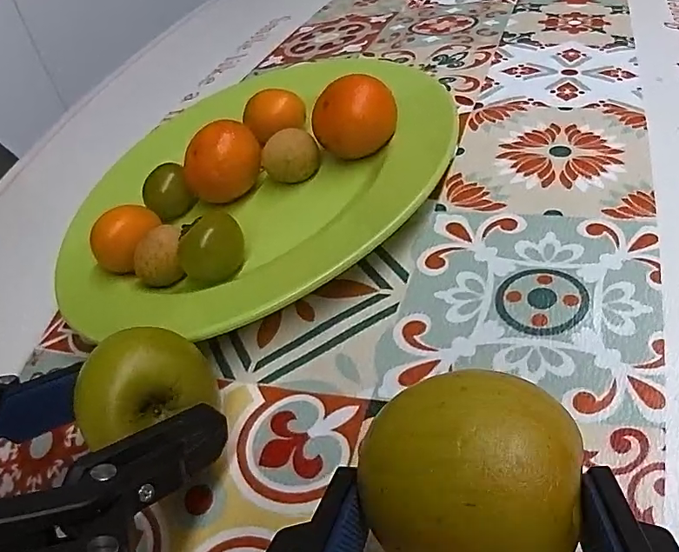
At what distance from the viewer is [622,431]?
135 millimetres

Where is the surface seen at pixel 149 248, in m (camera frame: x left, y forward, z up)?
(0.086, 0.229, 0.014)

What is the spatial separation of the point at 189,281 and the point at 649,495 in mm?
201

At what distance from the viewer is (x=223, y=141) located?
252 mm

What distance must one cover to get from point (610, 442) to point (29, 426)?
7.41 inches

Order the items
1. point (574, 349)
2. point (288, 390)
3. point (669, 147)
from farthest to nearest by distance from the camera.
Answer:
point (669, 147), point (288, 390), point (574, 349)

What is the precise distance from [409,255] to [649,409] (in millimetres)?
110

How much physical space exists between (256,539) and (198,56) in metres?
0.500

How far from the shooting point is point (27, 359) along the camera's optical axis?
0.846 ft

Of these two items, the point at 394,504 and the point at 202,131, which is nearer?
the point at 394,504

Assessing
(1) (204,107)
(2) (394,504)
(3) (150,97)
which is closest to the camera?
(2) (394,504)

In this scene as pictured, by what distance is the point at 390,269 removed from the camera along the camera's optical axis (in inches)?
8.30

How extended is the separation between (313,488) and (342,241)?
3.59 inches

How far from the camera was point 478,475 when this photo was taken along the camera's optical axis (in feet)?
0.285

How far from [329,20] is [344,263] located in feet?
1.225

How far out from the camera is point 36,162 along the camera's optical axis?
19.32 inches

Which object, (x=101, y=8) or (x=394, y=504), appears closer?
(x=394, y=504)

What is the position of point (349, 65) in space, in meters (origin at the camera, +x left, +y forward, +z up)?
(-0.001, 0.318, 0.131)

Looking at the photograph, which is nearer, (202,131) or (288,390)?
(288,390)

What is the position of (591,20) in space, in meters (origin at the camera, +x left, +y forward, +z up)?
(-0.176, 0.340, 0.200)

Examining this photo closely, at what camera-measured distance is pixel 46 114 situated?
3.408 feet

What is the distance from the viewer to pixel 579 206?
0.672 feet

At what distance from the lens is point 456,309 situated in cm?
18.7
